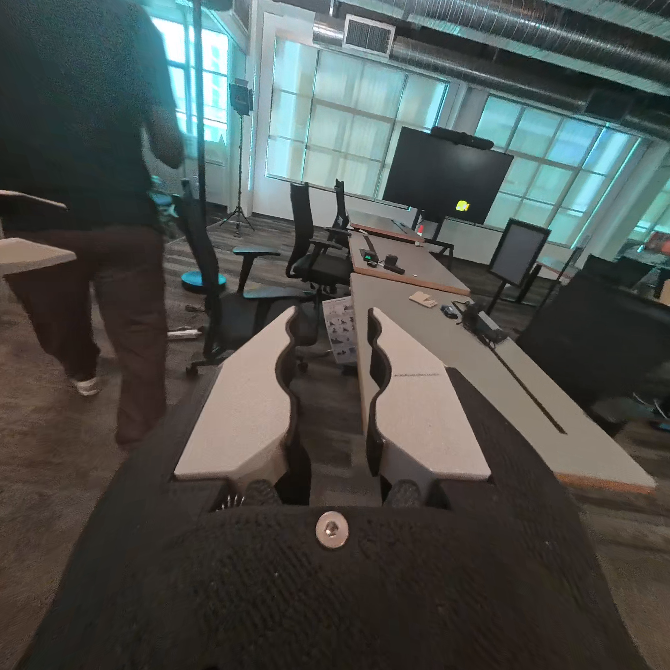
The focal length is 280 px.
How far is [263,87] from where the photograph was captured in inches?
193.46

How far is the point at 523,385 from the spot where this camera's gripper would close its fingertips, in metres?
1.08

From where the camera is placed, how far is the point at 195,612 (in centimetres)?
4.1

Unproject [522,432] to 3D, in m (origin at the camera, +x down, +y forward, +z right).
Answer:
(0.269, 0.776, 0.519)

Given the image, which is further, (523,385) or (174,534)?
(523,385)

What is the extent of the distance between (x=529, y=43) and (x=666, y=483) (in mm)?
4273

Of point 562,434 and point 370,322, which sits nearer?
point 370,322

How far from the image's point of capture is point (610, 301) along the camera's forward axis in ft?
3.79

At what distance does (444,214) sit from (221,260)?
348.9 centimetres

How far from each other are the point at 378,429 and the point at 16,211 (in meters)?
0.30

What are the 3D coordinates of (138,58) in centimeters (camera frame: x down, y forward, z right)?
(-70.5, 71.6, -50.0)

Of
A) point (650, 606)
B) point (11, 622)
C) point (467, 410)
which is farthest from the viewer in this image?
point (650, 606)

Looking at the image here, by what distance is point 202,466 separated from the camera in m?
0.07

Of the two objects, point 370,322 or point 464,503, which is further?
point 370,322

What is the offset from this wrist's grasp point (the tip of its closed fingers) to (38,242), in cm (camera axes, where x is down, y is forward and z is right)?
(-24.5, 63.0, -82.6)

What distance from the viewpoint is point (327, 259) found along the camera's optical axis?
239.6cm

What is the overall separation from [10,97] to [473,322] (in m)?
1.64

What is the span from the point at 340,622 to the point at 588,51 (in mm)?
5091

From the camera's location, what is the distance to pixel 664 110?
14.390 ft

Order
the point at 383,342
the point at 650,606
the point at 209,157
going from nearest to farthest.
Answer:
the point at 383,342 → the point at 650,606 → the point at 209,157

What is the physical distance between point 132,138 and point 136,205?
0.17 m

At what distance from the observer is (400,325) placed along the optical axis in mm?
1204

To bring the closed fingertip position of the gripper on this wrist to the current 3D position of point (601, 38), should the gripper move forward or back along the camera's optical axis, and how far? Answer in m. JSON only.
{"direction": "forward", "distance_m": 2.788}

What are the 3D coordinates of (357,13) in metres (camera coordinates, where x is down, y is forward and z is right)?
(-4.575, 3.995, 0.320)

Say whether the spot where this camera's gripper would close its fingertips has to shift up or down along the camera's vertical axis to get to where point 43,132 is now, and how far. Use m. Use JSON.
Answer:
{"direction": "up", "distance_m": 0.468}

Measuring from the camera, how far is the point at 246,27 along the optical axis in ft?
13.62

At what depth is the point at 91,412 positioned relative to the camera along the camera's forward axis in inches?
50.80
